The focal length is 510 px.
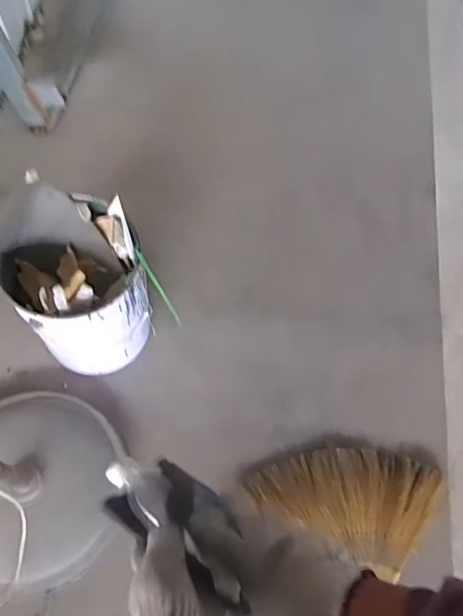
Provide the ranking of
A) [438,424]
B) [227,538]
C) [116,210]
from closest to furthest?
[227,538], [116,210], [438,424]

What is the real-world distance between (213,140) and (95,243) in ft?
1.587

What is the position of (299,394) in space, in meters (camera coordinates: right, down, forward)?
(0.194, 0.244, 1.425)

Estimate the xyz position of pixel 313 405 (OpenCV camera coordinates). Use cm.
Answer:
(23.1, 27.4, 141.0)

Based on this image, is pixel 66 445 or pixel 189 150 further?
pixel 189 150

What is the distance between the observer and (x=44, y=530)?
1176 millimetres

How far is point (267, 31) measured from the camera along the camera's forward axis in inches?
50.90

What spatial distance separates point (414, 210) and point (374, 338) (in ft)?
1.983

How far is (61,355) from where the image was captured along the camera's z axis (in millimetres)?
1338

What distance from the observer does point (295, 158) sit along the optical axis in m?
1.372

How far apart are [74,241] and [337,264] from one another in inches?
27.07

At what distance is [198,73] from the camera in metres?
1.404

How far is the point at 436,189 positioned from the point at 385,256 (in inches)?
21.01

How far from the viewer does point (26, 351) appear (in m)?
1.395

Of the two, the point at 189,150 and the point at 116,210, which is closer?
the point at 116,210

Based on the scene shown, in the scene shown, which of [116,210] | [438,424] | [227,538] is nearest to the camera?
[227,538]

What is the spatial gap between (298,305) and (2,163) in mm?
1015

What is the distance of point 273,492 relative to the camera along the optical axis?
1.221m

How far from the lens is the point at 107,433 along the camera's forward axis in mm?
1252

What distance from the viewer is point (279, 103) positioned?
133.3cm

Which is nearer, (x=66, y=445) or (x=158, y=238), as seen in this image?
(x=66, y=445)

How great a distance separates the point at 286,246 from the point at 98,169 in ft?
1.839

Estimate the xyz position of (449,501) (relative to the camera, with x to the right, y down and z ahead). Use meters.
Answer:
(0.543, 0.482, 1.237)
